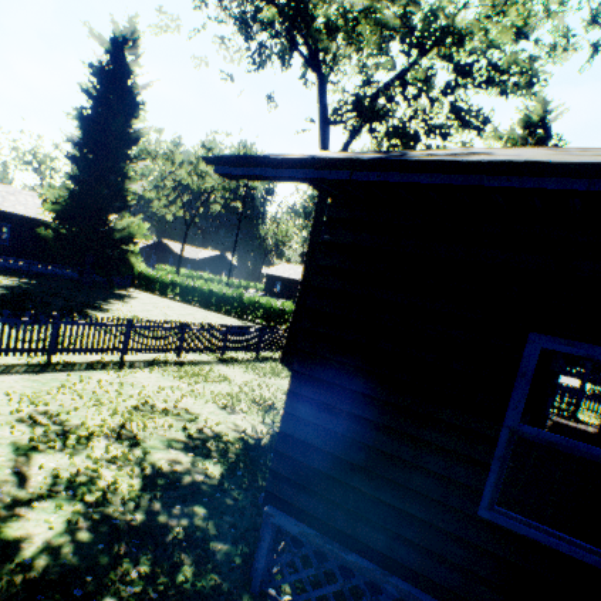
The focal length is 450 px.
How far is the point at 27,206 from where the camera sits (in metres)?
35.1

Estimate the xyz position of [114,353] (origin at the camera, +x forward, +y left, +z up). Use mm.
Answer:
(13995, 6012, -1703)

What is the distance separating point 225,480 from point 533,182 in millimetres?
6522

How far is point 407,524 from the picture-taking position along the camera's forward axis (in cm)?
418

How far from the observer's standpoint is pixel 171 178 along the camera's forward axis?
66307 mm

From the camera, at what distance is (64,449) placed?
7.16 meters

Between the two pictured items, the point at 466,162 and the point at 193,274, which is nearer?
the point at 466,162

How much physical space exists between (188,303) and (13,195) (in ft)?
54.6

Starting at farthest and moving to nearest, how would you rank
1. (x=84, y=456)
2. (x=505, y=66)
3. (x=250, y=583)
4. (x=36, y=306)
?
1. (x=36, y=306)
2. (x=505, y=66)
3. (x=84, y=456)
4. (x=250, y=583)

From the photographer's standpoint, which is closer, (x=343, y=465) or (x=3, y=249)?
(x=343, y=465)

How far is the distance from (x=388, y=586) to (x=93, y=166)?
36.6 metres

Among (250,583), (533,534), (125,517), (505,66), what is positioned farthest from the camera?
(505,66)

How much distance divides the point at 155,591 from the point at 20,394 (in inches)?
255

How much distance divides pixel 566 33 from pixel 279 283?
60805mm

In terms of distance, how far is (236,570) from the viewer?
5.26 m

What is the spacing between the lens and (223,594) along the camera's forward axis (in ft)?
15.7

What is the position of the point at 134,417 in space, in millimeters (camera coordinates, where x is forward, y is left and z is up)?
(9488, 3664, -2564)

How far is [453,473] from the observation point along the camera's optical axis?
4031 millimetres

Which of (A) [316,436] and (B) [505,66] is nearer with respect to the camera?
(A) [316,436]

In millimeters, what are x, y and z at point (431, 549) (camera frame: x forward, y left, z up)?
(4057, -1159, -2242)

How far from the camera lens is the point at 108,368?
12.5m

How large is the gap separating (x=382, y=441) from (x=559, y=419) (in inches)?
551

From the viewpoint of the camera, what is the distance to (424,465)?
4161 millimetres
